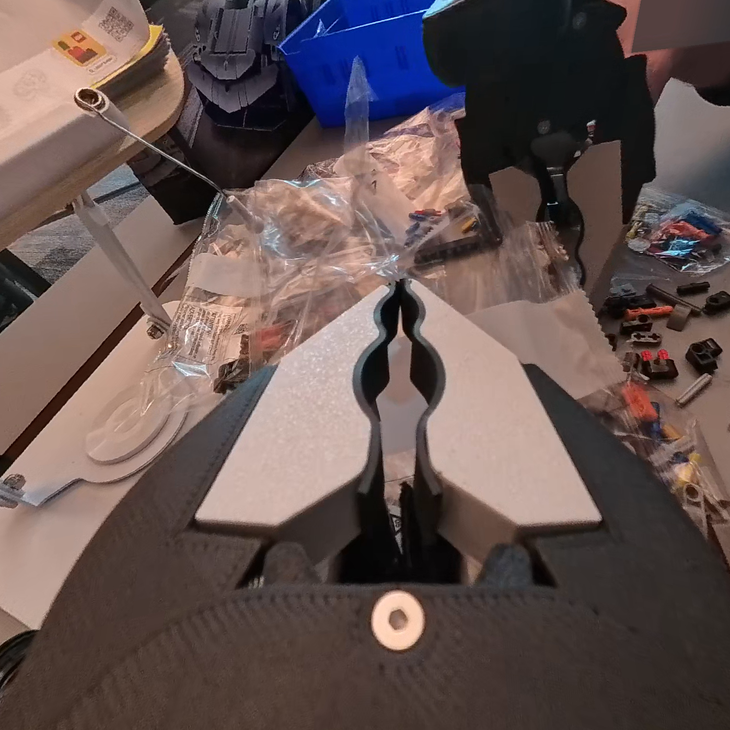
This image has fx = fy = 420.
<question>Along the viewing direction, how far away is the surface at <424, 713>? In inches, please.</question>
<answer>Close to 1.8 inches.</answer>
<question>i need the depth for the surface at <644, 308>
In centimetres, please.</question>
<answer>That's 23.3 centimetres.</answer>
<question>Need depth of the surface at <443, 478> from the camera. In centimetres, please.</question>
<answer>Around 7.1 centimetres.</answer>
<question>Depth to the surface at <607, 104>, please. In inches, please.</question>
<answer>Close to 6.8 inches.</answer>
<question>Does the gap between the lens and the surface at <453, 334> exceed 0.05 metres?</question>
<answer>Yes.</answer>
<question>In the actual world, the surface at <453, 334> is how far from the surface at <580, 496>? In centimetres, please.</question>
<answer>approx 4.8 centimetres</answer>
